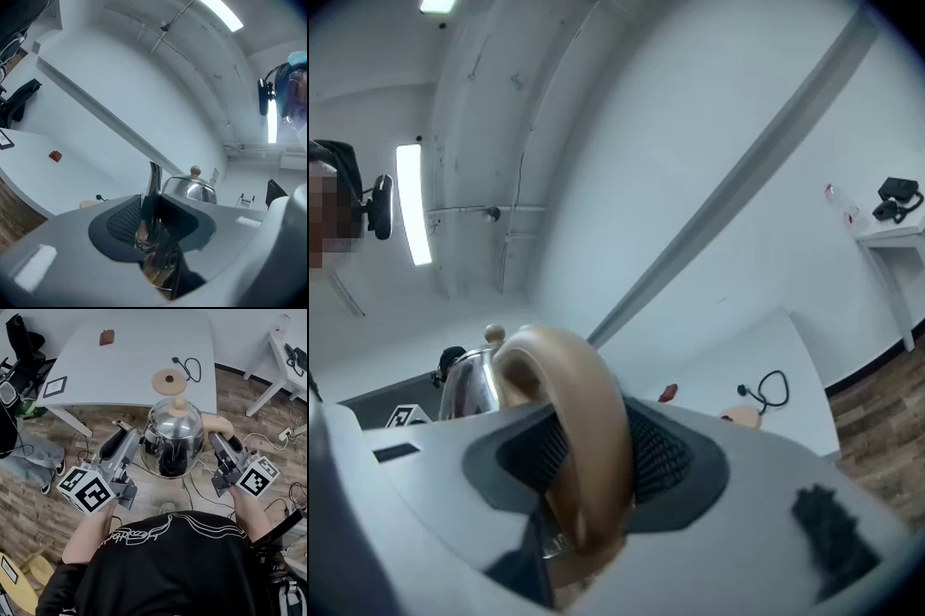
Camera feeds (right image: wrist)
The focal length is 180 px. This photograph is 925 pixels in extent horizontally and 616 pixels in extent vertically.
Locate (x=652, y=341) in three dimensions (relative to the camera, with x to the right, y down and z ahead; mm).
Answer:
(327, 302, 1649)

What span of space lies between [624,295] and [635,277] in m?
0.204

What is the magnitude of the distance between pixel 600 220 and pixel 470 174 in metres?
1.540

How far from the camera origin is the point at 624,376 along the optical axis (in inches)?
80.67

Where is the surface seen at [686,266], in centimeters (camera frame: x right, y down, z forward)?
(50.0, -29.6, 126.6)

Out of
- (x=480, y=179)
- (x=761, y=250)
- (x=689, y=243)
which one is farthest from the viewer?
(x=480, y=179)

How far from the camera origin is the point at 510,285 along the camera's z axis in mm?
2861

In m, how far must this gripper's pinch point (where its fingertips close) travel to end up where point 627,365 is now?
1.960

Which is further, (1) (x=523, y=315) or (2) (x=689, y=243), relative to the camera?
(1) (x=523, y=315)

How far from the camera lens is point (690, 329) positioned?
1.362m

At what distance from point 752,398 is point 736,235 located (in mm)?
960

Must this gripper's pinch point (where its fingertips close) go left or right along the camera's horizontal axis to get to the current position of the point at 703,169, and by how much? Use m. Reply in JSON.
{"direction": "right", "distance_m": 0.531}

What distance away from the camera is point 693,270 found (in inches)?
48.68

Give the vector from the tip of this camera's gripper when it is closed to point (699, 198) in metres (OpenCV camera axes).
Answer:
(0.509, -0.689, 0.827)

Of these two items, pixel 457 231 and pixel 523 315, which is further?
pixel 523 315

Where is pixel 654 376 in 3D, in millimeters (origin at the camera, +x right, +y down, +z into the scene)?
(381, 669, 1733)

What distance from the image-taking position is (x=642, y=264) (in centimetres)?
133.2

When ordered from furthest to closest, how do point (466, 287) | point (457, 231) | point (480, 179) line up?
1. point (466, 287)
2. point (457, 231)
3. point (480, 179)

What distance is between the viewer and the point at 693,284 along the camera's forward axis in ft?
4.142

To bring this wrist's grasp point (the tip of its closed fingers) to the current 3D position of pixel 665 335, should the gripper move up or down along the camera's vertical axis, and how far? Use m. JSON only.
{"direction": "down", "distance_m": 0.190}

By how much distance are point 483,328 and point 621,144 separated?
2.909 metres

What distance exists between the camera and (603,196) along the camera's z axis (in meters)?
1.399

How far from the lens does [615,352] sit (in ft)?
6.714

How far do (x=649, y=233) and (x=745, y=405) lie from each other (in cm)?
113.9

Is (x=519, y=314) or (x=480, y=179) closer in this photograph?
(x=480, y=179)

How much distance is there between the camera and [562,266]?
2.063 m

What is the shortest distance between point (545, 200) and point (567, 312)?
145.3 centimetres
